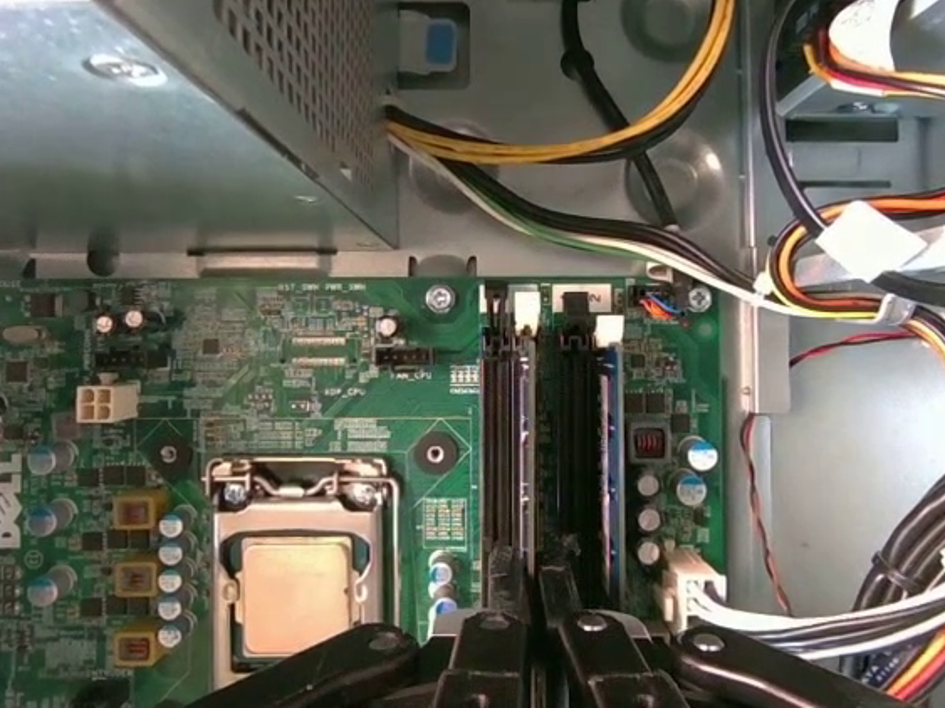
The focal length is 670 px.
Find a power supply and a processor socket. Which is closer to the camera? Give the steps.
Power supply: pixel (207, 89), depth ≈ 6.5 cm
Processor socket: pixel (297, 583), depth ≈ 17.9 cm
Compare the depths: 6.5 < 17.9
Closer to the camera: power supply
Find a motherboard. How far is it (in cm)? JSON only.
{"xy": [291, 358], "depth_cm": 18.7}
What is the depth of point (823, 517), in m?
0.20
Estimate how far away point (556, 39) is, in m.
0.20
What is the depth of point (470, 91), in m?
0.20
